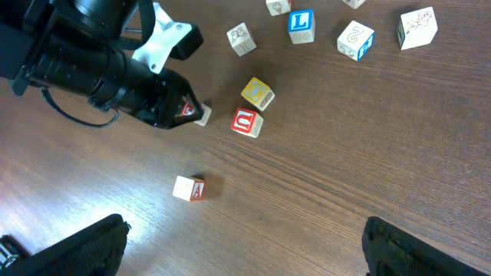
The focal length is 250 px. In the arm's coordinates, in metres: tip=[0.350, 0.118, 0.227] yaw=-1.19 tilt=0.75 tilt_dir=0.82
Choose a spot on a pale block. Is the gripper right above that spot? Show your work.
Pale block: pixel (241, 39)
Where the gripper would land: (314, 206)
Error right in the picture ≈ -0.086 m
Error up in the picture ≈ 0.235 m
Picture right, in the arm's axes = (cos(yaw), sin(yaw)) = (cos(-1.19), sin(-1.19)) = (0.372, -0.928)
Picture up, in the arm's axes = (-sin(yaw), cos(yaw)) = (0.928, 0.372)
Move = error right × picture right + error up × picture up = -0.086 × (0.372, -0.928) + 0.235 × (0.928, 0.372) = (0.186, 0.167) m
Target = tip + move = (0.350, 0.118) + (0.186, 0.167) = (0.536, 0.285) m
Length of the move = √(0.186² + 0.167²) = 0.250 m
Lined up (within 0.02 m)? 0.250 ≥ 0.02, so no
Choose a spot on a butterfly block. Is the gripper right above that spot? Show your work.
Butterfly block: pixel (355, 39)
Where the gripper would land: (314, 206)
Error right in the picture ≈ 0.064 m
Error up in the picture ≈ 0.197 m
Picture right, in the arm's axes = (cos(yaw), sin(yaw)) = (cos(-1.19), sin(-1.19)) = (0.372, -0.928)
Picture up, in the arm's axes = (-sin(yaw), cos(yaw)) = (0.928, 0.372)
Move = error right × picture right + error up × picture up = 0.064 × (0.372, -0.928) + 0.197 × (0.928, 0.372) = (0.207, 0.014) m
Target = tip + move = (0.350, 0.118) + (0.207, 0.014) = (0.557, 0.132) m
Length of the move = √(0.207² + 0.014²) = 0.207 m
Lined up (within 0.02 m)? 0.207 ≥ 0.02, so no
